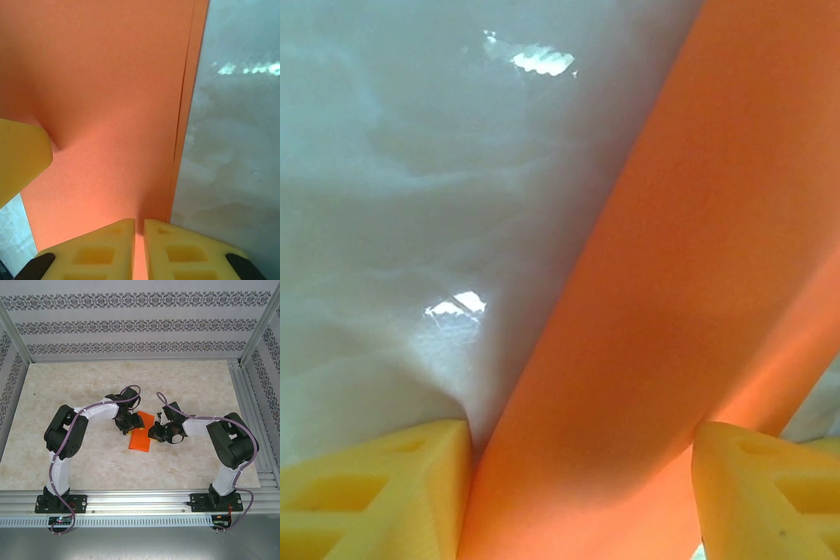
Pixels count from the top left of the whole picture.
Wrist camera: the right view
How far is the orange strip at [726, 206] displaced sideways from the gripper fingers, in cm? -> right: 2.2 cm
